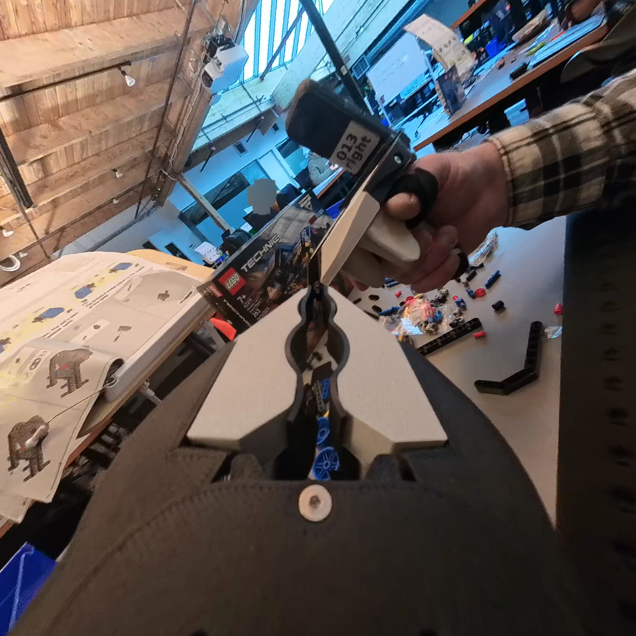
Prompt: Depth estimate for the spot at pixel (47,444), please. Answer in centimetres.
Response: 29.6 cm

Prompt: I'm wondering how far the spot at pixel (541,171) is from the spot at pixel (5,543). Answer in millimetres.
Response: 2208 mm

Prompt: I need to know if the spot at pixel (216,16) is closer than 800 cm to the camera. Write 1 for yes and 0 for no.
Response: 1

